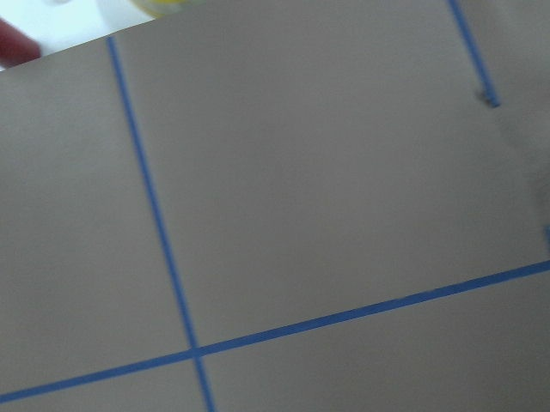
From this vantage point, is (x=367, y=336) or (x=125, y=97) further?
(x=125, y=97)

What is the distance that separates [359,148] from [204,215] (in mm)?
193

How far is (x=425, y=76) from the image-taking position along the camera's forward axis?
44.6cm

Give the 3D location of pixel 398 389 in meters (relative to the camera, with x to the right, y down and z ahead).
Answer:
(0.129, 0.191, 0.418)

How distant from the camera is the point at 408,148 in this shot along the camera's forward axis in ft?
1.445

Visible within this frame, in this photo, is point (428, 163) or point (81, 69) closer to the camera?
point (428, 163)

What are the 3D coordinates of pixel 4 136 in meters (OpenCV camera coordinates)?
(-0.339, -0.089, 0.498)

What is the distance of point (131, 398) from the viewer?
451 millimetres

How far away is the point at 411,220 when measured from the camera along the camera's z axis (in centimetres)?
43.2

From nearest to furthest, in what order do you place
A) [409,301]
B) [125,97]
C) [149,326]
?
[409,301]
[149,326]
[125,97]

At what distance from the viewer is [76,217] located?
477 millimetres

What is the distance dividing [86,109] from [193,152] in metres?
0.148

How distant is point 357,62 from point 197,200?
243mm

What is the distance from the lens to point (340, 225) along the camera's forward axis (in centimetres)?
44.1

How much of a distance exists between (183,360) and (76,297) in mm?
148

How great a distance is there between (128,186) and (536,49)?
1.595 feet

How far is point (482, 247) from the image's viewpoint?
420 millimetres

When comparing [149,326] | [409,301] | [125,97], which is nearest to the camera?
[409,301]

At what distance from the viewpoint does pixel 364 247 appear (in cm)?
43.6

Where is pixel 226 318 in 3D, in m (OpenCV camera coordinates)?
(-0.054, 0.125, 0.447)

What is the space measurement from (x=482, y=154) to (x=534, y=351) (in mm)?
211

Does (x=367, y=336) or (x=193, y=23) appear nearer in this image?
(x=367, y=336)

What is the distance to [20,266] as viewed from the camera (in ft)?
1.574
